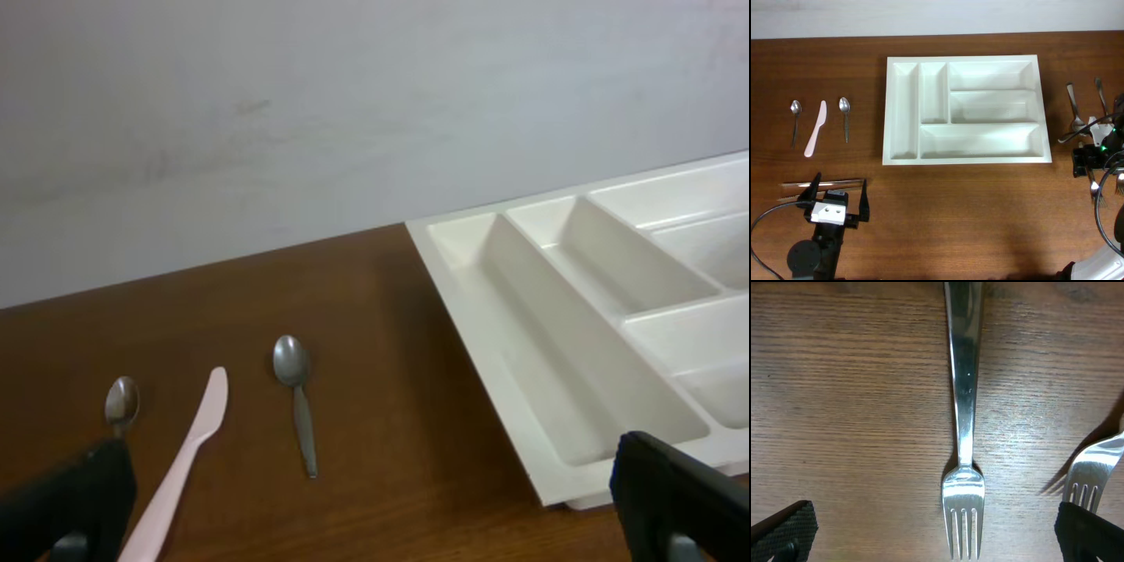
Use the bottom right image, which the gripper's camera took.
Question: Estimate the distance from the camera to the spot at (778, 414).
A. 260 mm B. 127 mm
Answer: B

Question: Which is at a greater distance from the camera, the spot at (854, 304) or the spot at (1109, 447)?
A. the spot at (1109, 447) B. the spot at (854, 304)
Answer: A

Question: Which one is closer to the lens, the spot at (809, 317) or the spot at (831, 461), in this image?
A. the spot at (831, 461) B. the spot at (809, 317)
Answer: B

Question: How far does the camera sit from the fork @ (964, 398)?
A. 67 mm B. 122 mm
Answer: B

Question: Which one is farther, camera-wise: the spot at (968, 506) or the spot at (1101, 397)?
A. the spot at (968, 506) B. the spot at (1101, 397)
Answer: A

